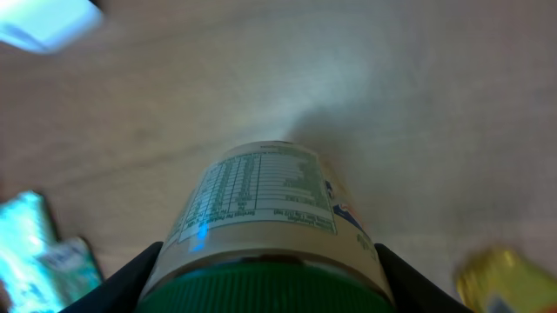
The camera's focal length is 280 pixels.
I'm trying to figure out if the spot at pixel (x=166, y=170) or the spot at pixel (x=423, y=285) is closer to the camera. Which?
the spot at pixel (x=423, y=285)

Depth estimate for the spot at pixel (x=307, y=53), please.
approximately 25.0 cm

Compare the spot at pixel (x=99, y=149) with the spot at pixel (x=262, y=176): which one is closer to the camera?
the spot at pixel (x=262, y=176)

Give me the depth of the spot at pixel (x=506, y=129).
approximately 23.0 cm

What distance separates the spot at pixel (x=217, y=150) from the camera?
approximately 27.2 cm

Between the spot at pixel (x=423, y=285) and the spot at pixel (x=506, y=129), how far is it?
approximately 23.2 cm

